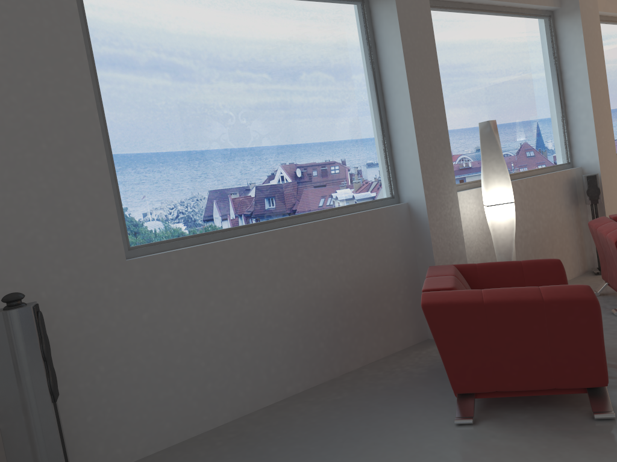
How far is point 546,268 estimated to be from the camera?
3726 millimetres

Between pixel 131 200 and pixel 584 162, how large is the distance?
508cm

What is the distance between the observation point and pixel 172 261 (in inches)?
133

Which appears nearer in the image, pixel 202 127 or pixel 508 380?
pixel 508 380

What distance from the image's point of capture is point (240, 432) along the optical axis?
338cm

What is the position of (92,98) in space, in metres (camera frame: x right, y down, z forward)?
(-1.27, -0.78, 3.15)

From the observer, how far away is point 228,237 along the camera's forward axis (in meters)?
3.72

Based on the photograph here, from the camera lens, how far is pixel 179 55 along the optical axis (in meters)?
3.60

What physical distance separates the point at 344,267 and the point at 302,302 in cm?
47

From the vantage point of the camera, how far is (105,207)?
3.17 meters

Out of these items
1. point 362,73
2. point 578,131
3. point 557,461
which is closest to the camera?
point 557,461

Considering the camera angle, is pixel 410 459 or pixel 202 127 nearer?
pixel 410 459

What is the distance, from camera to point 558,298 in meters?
2.86

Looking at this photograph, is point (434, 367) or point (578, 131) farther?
point (578, 131)

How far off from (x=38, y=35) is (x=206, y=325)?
1982 millimetres

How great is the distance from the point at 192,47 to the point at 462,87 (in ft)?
9.08

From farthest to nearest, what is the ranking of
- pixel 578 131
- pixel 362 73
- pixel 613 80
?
pixel 613 80, pixel 578 131, pixel 362 73

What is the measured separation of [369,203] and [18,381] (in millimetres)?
2863

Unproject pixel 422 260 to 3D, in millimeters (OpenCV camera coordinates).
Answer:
(970, 248, 4539)

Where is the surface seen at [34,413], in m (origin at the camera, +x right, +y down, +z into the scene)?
(-1.29, 0.86, 2.53)

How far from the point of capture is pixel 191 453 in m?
3.19

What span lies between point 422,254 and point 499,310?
1629 millimetres

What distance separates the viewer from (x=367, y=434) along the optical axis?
3068mm
